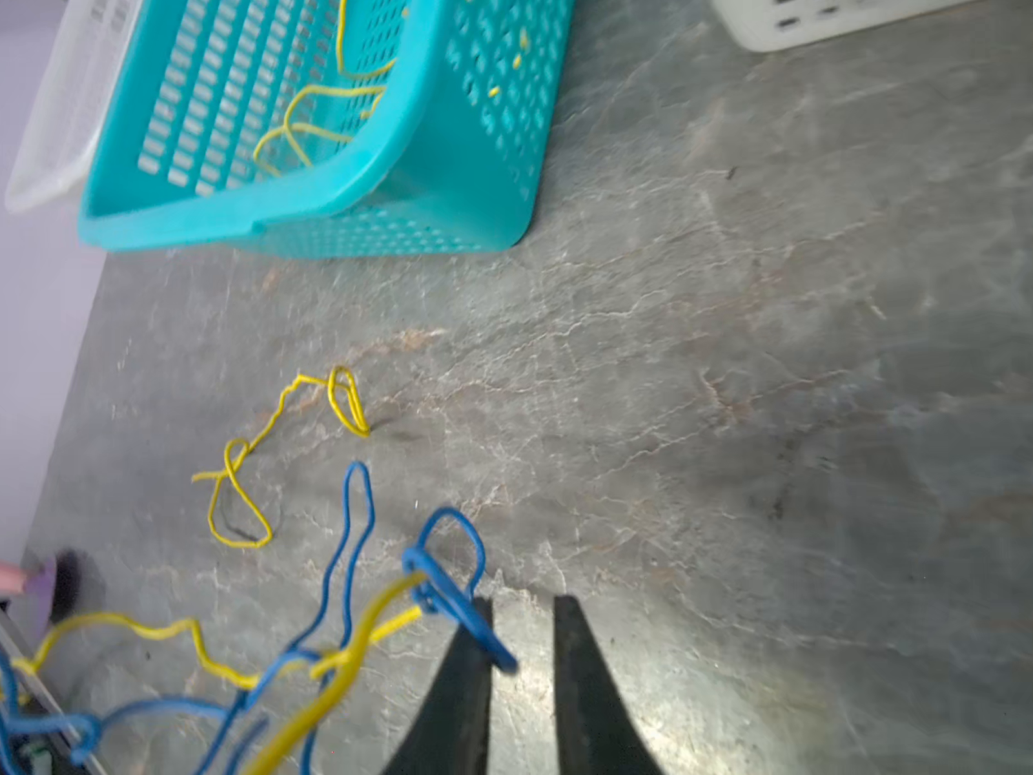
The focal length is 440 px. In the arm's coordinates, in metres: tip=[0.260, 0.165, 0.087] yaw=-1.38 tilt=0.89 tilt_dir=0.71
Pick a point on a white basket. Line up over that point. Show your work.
White basket: at (762, 28)
Going straight down, the gripper lands at: (517, 620)
Gap right in the image ≈ 0.067 m
Gap up in the image ≈ 0.166 m
Image right, in the arm's axes = (cos(yaw), sin(yaw)) = (cos(-1.38), sin(-1.38)) = (0.190, -0.982)
Image up, in the arm's axes = (-sin(yaw), cos(yaw)) = (0.982, 0.190)
Move = gap right × image right + gap up × image up = 0.067 × (0.190, -0.982) + 0.166 × (0.982, 0.190) = (0.176, -0.034) m
Goal = tip + move = (0.260, 0.165) + (0.176, -0.034) = (0.436, 0.131) m
Length of the move = √(0.176² + (-0.034)²) = 0.179 m
Already lined up (within 0.02 m)? 0.179 ≥ 0.02, so no
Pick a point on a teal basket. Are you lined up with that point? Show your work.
Teal basket: at (431, 179)
Going straight down, the gripper lands at: (517, 620)
Gap right in the image ≈ -0.029 m
Gap up in the image ≈ 0.115 m
Image right, in the arm's axes = (cos(yaw), sin(yaw)) = (cos(-1.38), sin(-1.38)) = (0.190, -0.982)
Image up, in the arm's axes = (-sin(yaw), cos(yaw)) = (0.982, 0.190)
Move = gap right × image right + gap up × image up = -0.029 × (0.190, -0.982) + 0.115 × (0.982, 0.190) = (0.107, 0.050) m
Goal = tip + move = (0.260, 0.165) + (0.107, 0.050) = (0.367, 0.215) m
Length of the move = √(0.107² + 0.050²) = 0.118 m
Lined up (within 0.02 m)? 0.118 ≥ 0.02, so no
